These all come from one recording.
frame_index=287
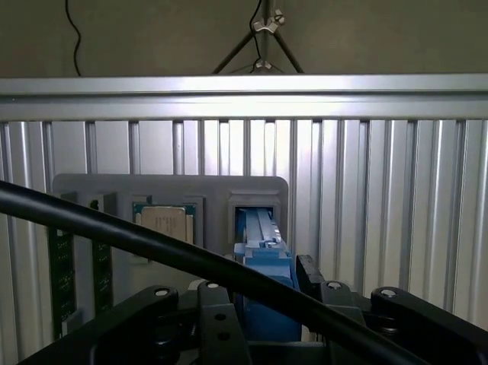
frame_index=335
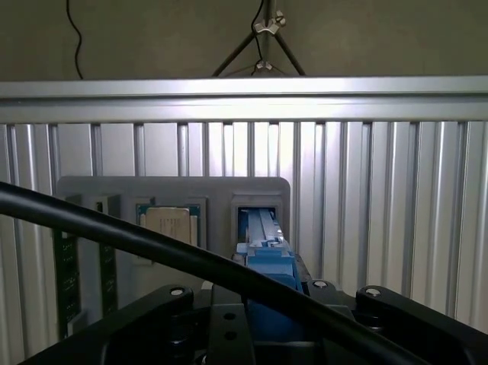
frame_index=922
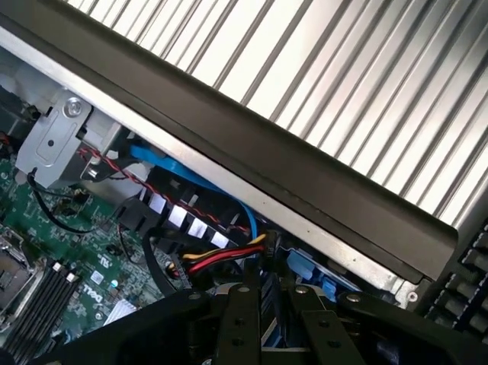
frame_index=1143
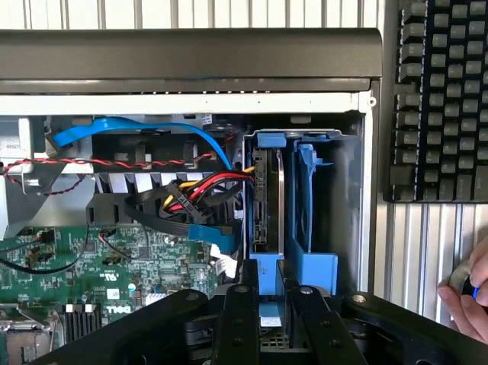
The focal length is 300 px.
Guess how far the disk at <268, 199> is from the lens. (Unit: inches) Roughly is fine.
7 inches

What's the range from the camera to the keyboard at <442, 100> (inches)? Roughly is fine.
12 inches

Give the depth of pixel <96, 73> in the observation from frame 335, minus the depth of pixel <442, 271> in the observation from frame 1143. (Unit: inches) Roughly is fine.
30 inches

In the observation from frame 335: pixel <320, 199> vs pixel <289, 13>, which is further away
pixel <289, 13>

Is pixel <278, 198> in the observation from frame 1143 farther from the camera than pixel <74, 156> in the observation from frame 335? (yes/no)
no

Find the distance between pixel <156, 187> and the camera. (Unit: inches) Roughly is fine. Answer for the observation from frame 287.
10 inches

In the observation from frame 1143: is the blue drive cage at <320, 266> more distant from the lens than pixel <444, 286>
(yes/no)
no

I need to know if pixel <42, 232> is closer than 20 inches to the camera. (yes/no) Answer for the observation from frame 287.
yes

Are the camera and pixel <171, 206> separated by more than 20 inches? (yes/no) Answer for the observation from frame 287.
no

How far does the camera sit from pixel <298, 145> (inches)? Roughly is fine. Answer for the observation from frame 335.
10 inches

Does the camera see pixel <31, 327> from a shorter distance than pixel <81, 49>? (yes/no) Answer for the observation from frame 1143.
no

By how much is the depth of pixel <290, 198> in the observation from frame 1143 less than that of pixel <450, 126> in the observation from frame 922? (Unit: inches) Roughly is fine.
4 inches

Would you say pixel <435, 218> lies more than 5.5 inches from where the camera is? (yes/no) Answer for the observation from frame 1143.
yes

